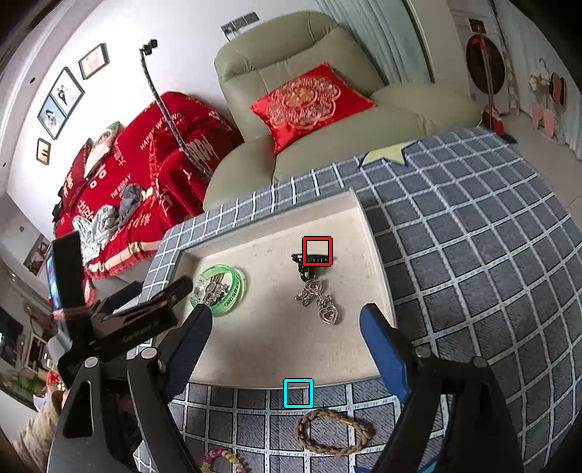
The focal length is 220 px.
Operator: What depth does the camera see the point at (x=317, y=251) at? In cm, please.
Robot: Approximately 26.4 cm
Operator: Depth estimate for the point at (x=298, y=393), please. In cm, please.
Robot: Approximately 17.5 cm
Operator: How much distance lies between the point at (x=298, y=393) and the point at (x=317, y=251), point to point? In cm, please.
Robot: Approximately 16.0 cm
